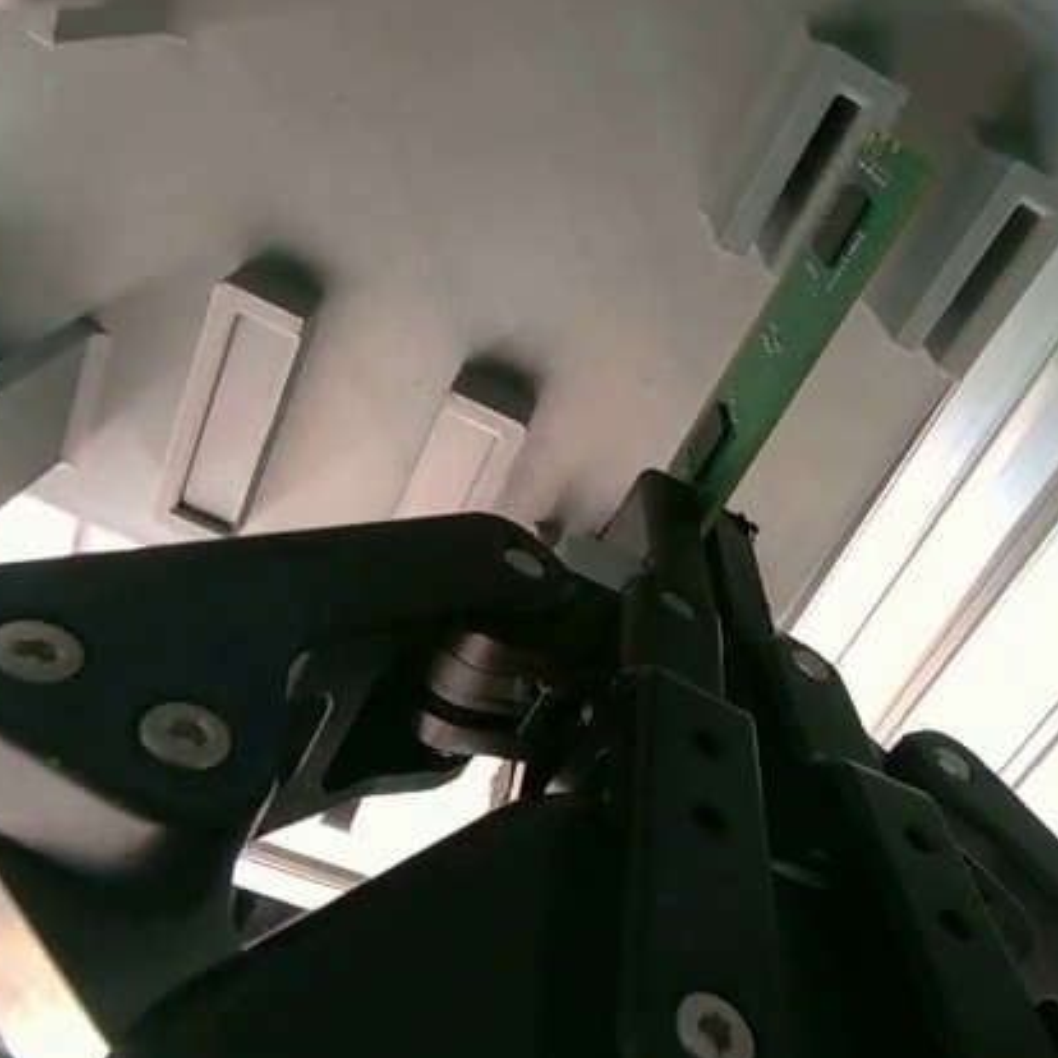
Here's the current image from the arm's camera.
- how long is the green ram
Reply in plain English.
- The object referred to as the green ram is roughly 0.056 m long.
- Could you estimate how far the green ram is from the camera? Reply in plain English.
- The green ram lies at roughly 0.151 m from the camera.
